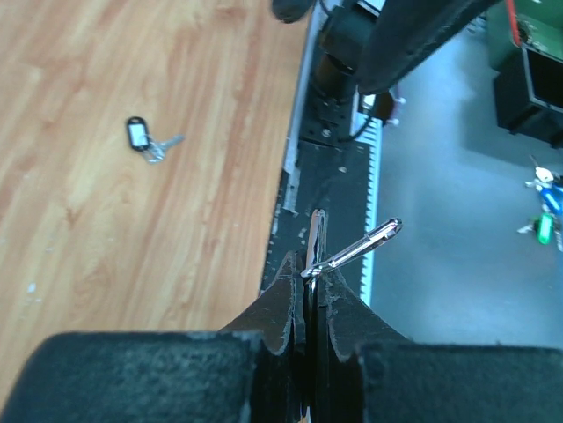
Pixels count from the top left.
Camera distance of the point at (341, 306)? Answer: Roughly 9.1 centimeters from the viewpoint.
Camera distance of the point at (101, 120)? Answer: Roughly 44.9 centimeters from the viewpoint.
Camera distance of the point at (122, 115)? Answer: Roughly 45.8 centimeters from the viewpoint.
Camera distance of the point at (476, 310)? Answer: Roughly 47.6 centimeters from the viewpoint.
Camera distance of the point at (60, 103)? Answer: Roughly 44.5 centimeters from the viewpoint.
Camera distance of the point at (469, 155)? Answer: Roughly 57.0 centimeters from the viewpoint.
